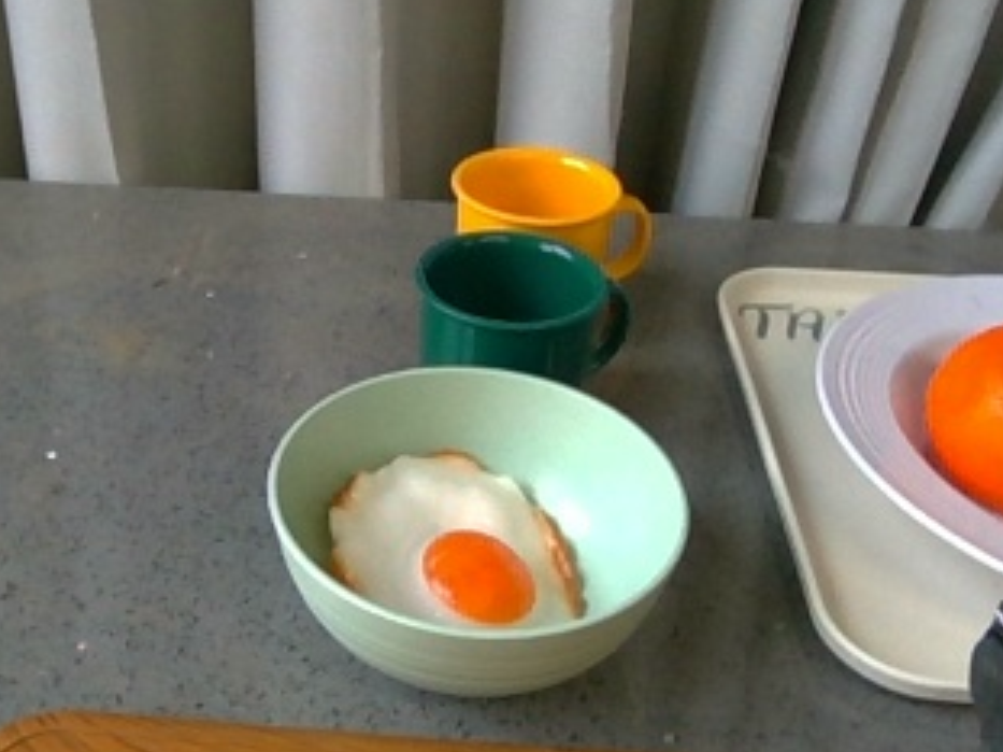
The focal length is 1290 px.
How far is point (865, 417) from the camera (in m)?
0.49
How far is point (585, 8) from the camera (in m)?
0.63
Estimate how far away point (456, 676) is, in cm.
36.1
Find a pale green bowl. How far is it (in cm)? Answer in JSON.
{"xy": [607, 485], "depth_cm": 43.2}
